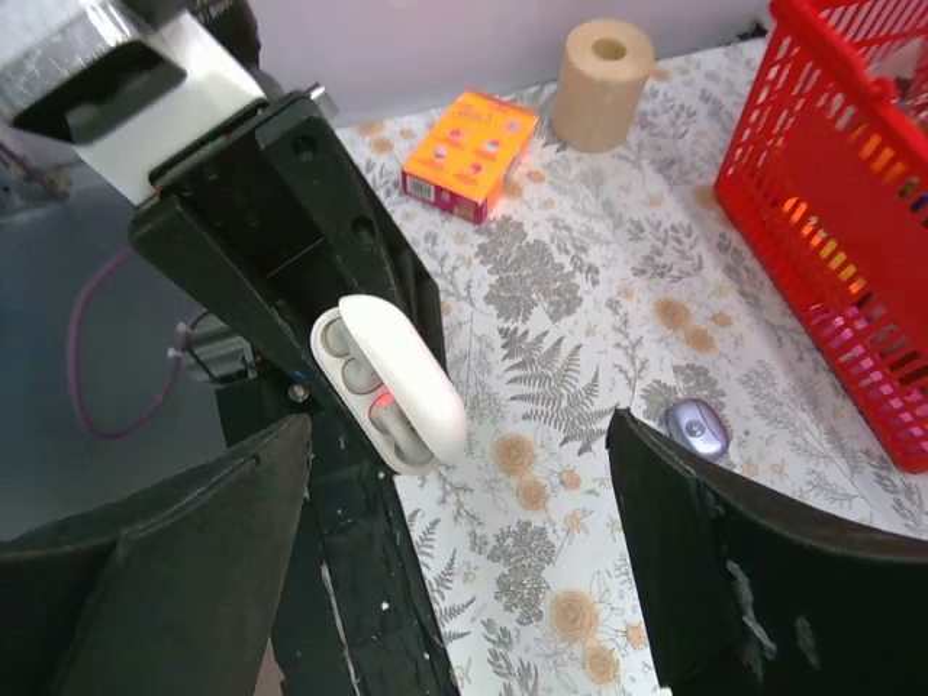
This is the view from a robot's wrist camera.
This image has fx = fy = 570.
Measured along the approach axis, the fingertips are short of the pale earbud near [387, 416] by 3 centimeters.
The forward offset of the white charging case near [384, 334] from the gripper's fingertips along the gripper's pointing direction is 4 centimeters.
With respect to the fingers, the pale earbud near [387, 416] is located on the left.
